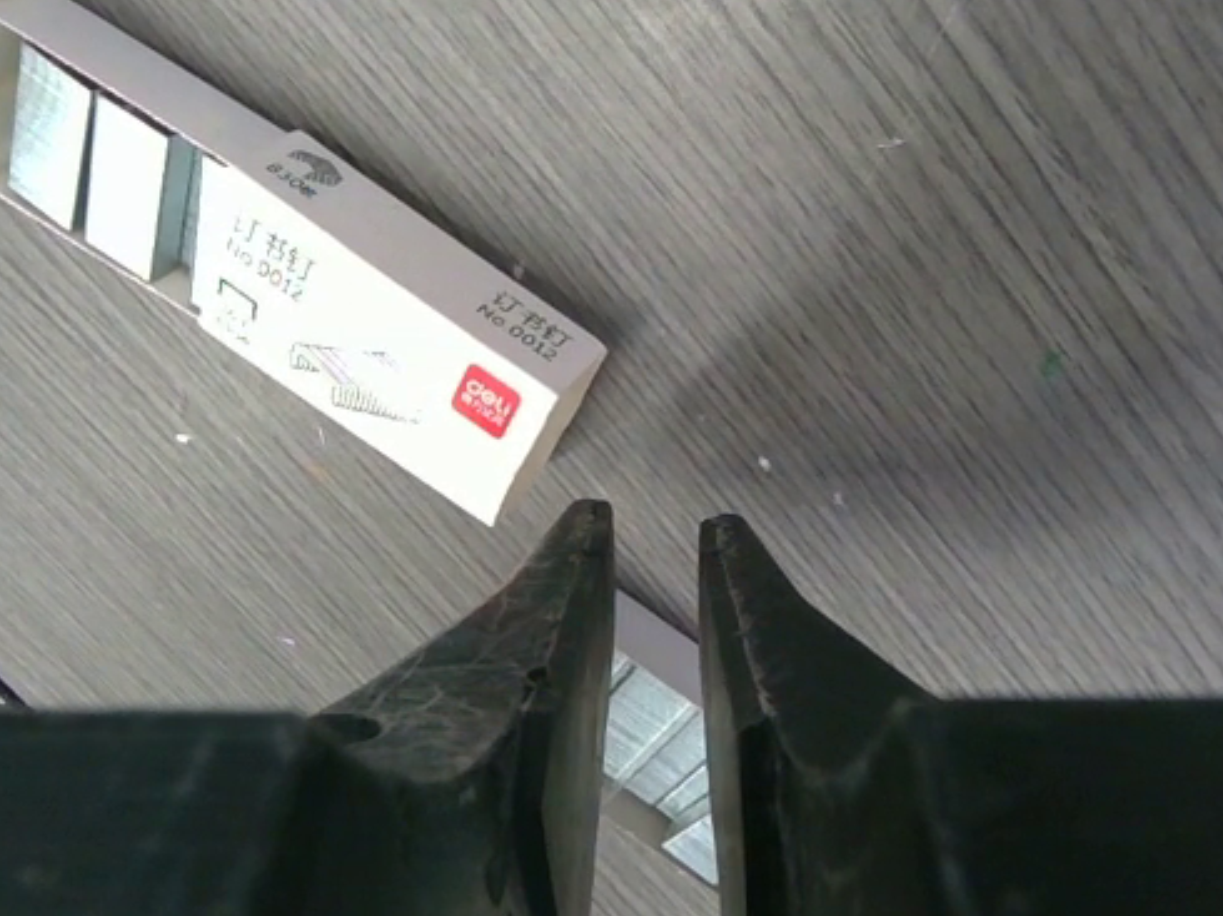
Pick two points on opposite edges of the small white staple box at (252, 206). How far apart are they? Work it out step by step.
Physical size ≈ 3.1 cm
Edges: (184, 308), (303, 133)
Apparent size = √((303 - 184)² + (308 - 133)²) = 212 px
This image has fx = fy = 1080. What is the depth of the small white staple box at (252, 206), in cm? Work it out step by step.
Depth = focal length · physical size / apparent size = 1080 · 3.1 / 212 = 15.8 cm
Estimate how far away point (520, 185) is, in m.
0.15
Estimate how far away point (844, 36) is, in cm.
12.2
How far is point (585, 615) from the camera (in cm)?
10.8
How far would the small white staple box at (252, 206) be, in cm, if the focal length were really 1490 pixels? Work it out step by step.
Depth = focal length · physical size / apparent size = 1490 · 3.1 / 212 = 21.8 cm
